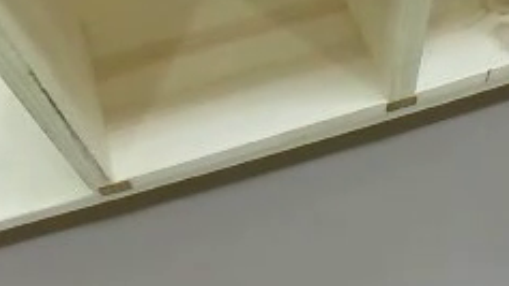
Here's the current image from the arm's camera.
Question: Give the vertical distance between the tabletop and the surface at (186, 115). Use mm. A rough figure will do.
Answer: 61mm

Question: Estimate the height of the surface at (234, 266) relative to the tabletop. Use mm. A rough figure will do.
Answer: 0mm

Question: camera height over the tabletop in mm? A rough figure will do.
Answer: 494mm

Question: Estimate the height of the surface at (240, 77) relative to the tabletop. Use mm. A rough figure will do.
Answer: 59mm

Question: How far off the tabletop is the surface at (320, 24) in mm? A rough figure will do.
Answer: 58mm

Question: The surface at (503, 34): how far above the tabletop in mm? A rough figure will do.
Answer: 67mm

